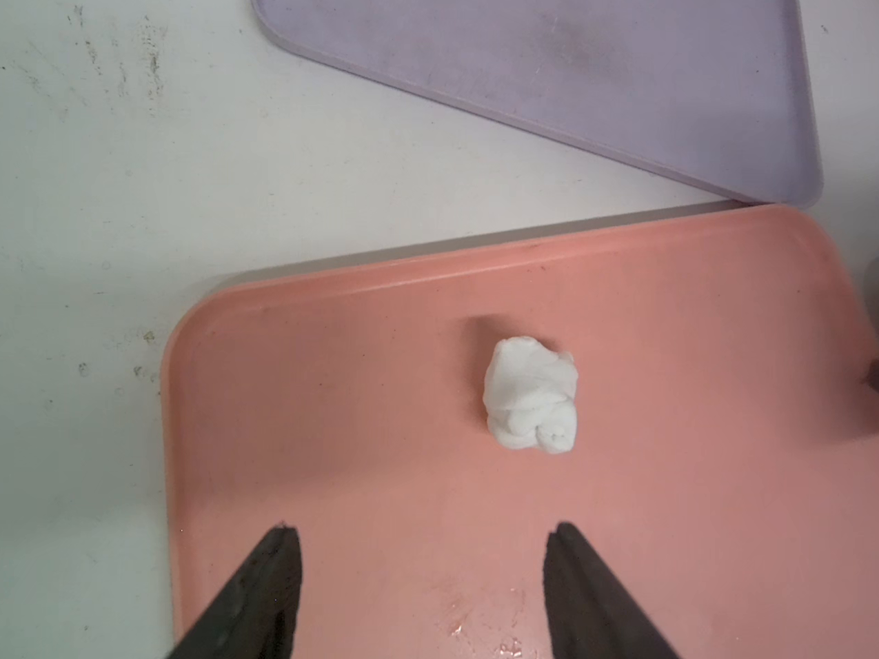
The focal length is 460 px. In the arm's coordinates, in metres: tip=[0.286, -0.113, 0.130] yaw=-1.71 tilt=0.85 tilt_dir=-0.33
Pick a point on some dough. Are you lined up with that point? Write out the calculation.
Dough: at (531, 402)
Where the gripper would land if lowered vertically: (370, 505)
Error right in the picture ≈ 0.066 m
Error up in the picture ≈ 0.040 m
Picture right, in the arm's axes = (cos(yaw), sin(yaw)) = (cos(-1.71), sin(-1.71)) = (-0.139, -0.990)
Picture up, in the arm's axes = (-sin(yaw), cos(yaw)) = (0.990, -0.139)
Move = error right × picture right + error up × picture up = 0.066 × (-0.139, -0.990) + 0.040 × (0.990, -0.139) = (0.030, -0.071) m
New position = tip + move = (0.286, -0.113) + (0.030, -0.071) = (0.316, -0.184) m
Distance to move = √(0.030² + (-0.071)²) = 0.077 m
Lined up (within 0.02 m)? 0.077 ≥ 0.02, so no
